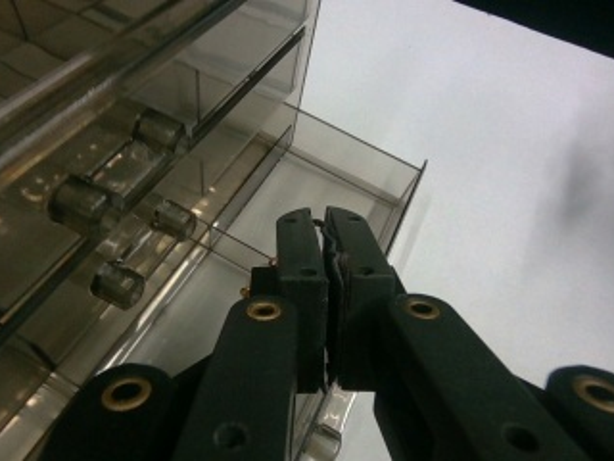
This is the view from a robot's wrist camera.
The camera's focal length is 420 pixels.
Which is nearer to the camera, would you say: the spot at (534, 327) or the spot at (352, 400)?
spot at (352, 400)
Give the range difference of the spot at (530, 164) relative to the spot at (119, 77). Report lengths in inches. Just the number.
6.7
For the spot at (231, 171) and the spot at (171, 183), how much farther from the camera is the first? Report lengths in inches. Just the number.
1.7
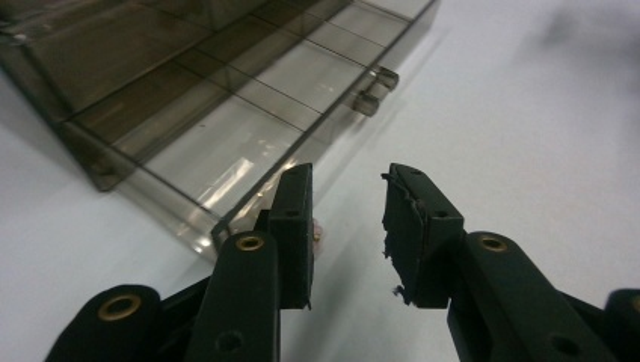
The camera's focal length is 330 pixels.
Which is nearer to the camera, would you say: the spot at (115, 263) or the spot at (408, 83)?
spot at (115, 263)
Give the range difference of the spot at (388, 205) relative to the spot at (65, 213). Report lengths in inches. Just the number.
-1.4
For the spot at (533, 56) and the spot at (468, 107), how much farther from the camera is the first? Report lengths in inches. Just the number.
1.5
